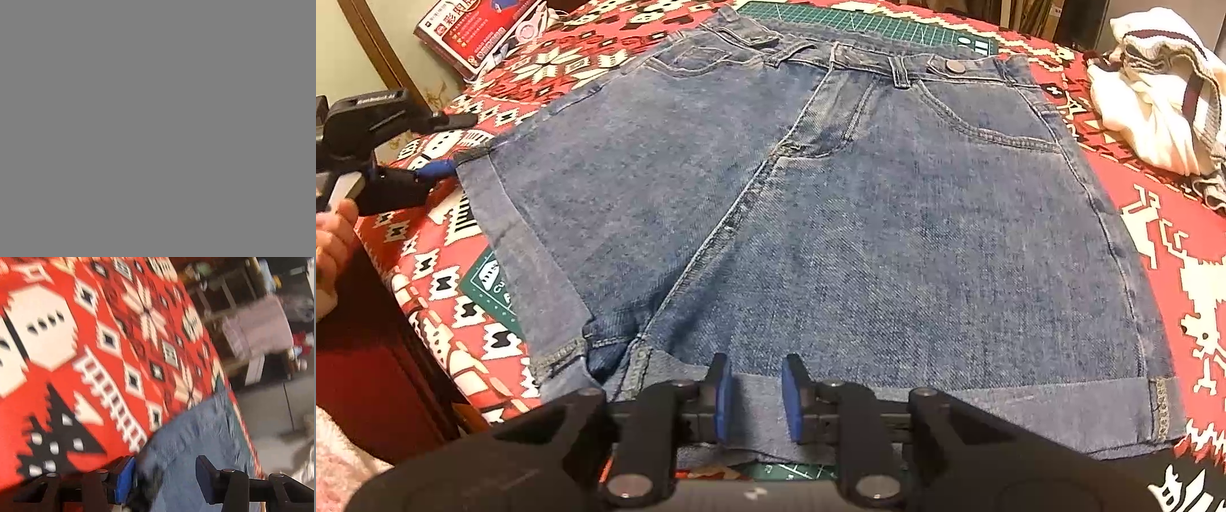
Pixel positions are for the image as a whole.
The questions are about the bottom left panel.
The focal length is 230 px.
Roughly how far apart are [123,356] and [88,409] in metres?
0.069

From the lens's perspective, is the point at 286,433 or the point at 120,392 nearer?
the point at 120,392

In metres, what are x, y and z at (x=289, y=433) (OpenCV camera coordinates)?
(1.237, 0.436, 1.792)

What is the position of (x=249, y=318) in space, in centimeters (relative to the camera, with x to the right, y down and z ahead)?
(50.8, -37.9, 114.1)

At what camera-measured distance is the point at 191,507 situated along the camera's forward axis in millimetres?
207

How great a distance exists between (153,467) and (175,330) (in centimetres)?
22.6

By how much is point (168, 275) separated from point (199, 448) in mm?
328

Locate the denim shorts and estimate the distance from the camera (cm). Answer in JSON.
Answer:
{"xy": [198, 440], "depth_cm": 27.1}

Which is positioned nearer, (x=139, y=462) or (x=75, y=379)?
(x=75, y=379)

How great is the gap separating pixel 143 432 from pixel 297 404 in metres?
1.827

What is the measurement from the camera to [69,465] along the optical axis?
0.123 meters

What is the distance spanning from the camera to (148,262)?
1.109 feet

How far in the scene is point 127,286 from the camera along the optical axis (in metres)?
0.249

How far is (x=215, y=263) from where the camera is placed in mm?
1490

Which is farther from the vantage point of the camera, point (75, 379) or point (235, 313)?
point (235, 313)

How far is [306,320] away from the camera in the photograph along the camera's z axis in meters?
1.523

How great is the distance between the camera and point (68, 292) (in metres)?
0.163

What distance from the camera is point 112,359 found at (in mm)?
189
